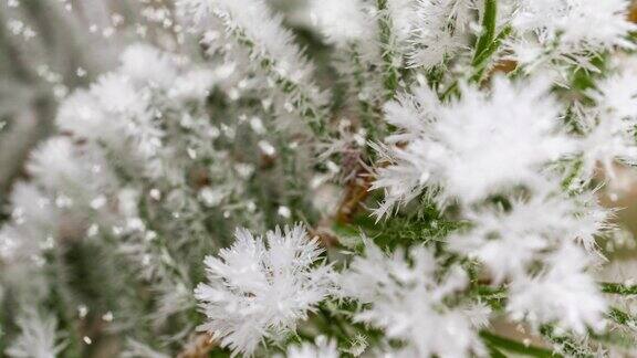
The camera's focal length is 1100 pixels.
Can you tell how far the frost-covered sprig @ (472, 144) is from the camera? Estimated at 145 millimetres.
